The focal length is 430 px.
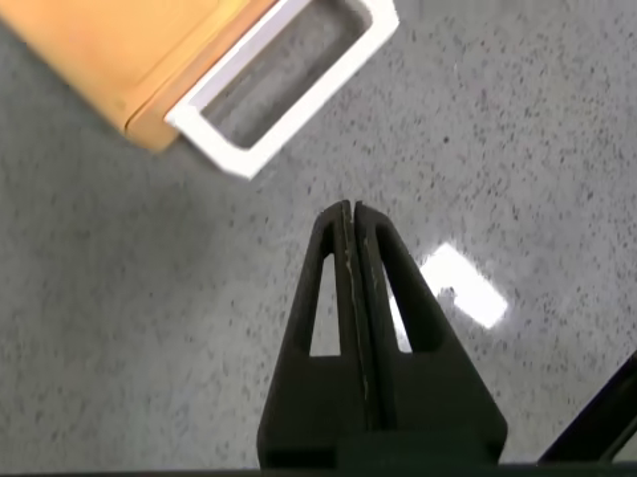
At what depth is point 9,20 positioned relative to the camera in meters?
0.210

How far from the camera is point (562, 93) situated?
31.1cm

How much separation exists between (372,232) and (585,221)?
0.280 m

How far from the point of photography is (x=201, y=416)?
11.68 inches

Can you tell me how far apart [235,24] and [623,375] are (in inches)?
18.75

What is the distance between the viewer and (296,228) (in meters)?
0.299

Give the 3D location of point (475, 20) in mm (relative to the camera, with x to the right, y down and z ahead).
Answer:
(113, -156, 304)

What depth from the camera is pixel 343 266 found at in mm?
98

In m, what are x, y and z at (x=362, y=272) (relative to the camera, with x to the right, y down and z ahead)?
(0.010, 0.007, 0.095)

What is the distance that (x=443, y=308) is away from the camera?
1.012 feet

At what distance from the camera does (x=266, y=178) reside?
11.65 inches

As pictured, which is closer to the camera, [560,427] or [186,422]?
[186,422]

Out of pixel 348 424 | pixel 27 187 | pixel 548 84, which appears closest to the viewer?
pixel 348 424

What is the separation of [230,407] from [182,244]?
0.118 meters

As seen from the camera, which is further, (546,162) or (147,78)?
(546,162)

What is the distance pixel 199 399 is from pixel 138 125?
18.7cm

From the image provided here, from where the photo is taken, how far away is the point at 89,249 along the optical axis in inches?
11.34
